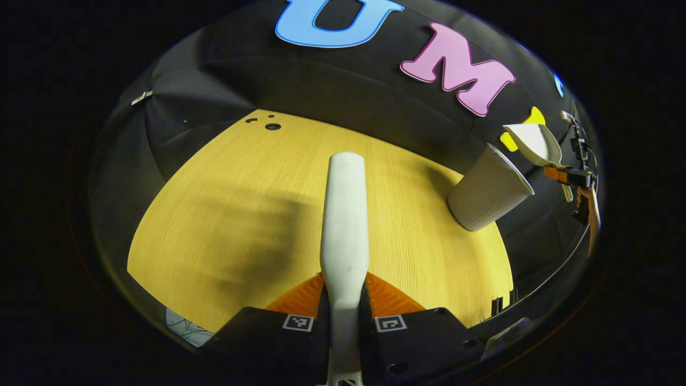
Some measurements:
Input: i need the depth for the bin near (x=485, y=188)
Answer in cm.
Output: approximately 32.7 cm
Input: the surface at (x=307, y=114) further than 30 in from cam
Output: no
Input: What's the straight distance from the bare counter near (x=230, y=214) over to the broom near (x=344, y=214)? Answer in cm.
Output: approximately 22.1 cm
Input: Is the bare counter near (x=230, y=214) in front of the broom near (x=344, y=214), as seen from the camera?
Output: no
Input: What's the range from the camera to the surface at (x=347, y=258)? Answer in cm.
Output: approximately 10.7 cm
